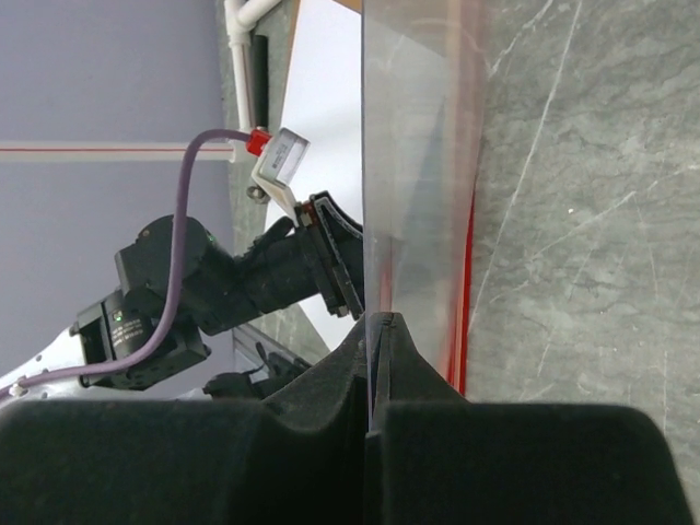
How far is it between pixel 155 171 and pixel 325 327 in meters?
0.452

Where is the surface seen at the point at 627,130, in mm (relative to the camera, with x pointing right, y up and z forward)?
(173, 82, 278)

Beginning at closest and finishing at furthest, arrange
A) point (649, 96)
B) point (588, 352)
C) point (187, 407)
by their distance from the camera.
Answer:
point (187, 407)
point (649, 96)
point (588, 352)

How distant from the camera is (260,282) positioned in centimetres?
39.7

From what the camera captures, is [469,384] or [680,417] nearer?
[680,417]

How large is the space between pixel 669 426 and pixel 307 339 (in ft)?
1.657

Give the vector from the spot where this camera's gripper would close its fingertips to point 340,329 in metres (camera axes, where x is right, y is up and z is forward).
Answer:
(-0.021, -0.069, 0.469)

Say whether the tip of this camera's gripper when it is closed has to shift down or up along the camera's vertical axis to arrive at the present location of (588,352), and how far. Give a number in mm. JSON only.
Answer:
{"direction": "down", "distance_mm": 46}

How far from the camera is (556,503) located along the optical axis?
0.028 m

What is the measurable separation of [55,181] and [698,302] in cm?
87.4

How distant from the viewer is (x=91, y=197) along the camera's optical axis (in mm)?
828

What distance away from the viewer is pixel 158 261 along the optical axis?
0.353 meters

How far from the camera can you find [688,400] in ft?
0.872

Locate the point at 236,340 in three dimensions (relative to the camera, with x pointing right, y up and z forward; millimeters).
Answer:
(-223, -157, 982)

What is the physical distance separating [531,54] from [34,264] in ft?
2.626

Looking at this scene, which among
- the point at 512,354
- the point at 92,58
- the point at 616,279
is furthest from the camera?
the point at 92,58

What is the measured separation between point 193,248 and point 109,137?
595 millimetres

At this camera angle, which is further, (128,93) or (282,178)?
(128,93)

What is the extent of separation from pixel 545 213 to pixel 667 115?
10.3 cm

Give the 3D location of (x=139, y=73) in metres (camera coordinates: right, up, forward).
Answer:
(-0.352, 0.319, 0.838)

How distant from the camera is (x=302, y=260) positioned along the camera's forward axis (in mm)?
390

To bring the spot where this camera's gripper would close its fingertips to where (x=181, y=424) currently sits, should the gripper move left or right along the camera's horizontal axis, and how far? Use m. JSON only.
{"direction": "left", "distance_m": 0.022}

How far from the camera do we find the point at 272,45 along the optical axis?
678mm

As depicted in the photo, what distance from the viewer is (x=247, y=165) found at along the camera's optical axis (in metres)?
0.825

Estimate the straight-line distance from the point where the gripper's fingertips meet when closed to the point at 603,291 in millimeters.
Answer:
225

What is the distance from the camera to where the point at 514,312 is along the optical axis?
37.3 centimetres

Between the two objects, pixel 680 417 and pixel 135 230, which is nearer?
pixel 680 417
